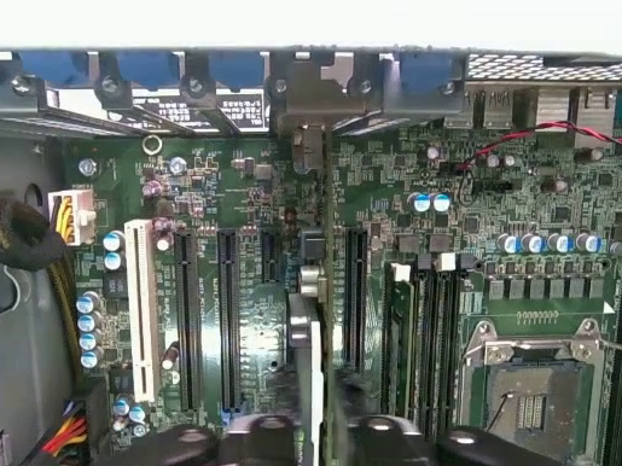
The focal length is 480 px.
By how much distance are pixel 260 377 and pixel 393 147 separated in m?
0.130

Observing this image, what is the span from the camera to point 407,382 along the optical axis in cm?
24.3

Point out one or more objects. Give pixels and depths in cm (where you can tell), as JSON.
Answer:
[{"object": "gpu", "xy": [311, 367]}, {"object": "motherboard", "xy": [259, 330], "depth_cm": 23.4}, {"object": "processor socket", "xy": [535, 397], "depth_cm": 25.1}]

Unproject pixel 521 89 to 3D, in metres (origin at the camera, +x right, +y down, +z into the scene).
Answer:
(0.087, -0.060, 0.201)

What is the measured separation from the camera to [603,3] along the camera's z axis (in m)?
0.077

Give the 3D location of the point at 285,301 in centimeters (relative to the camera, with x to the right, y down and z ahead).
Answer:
(-1.3, 3.3, 23.3)

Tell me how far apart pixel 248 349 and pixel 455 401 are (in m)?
0.111

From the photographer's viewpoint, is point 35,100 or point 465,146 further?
point 465,146

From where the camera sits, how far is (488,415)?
0.250 meters

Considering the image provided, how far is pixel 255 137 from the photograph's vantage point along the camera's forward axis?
22.2 centimetres

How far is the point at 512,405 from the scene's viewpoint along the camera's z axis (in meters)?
0.250

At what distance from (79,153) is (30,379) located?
10.2cm

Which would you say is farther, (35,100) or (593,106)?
(593,106)

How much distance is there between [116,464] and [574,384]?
243mm

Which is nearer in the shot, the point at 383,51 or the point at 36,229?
the point at 383,51

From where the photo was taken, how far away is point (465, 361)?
242mm

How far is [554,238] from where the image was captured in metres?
0.236

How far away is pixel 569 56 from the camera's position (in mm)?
80
